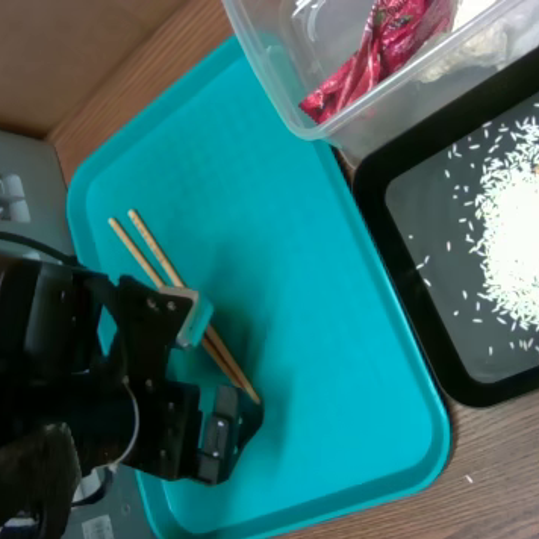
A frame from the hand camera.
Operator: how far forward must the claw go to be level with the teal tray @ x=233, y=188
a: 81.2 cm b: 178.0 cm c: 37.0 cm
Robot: c
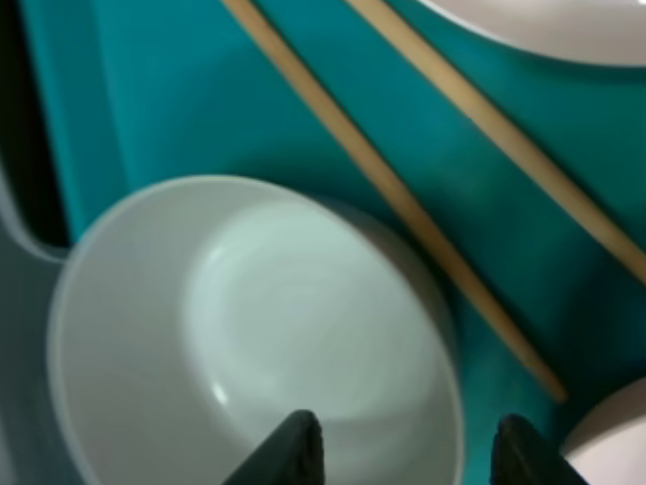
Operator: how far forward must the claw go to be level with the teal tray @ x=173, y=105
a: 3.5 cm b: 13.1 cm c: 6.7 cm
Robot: b
